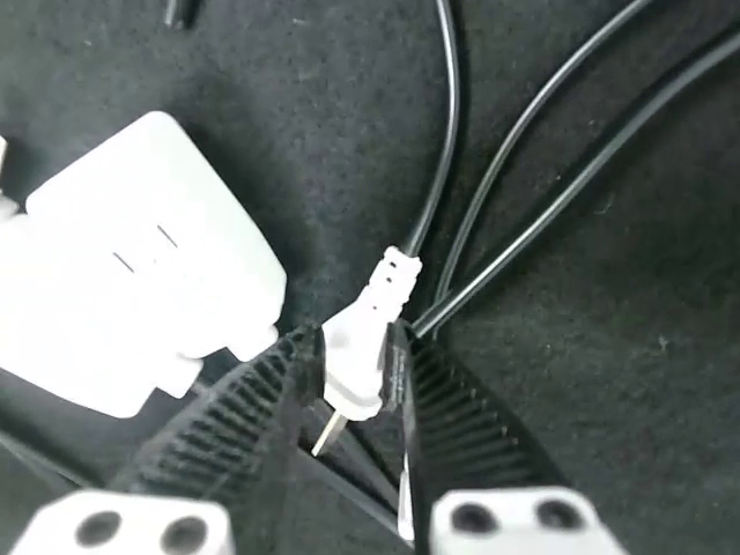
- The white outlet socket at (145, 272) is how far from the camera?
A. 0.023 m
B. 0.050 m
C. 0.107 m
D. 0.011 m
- C
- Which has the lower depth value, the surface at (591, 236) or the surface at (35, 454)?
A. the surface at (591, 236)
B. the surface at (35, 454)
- A
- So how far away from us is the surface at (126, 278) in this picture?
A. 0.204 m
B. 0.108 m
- B
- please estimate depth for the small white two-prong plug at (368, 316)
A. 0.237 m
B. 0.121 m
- B
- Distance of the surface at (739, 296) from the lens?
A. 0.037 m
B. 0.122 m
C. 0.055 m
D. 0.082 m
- B
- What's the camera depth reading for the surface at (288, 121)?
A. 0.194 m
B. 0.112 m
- B
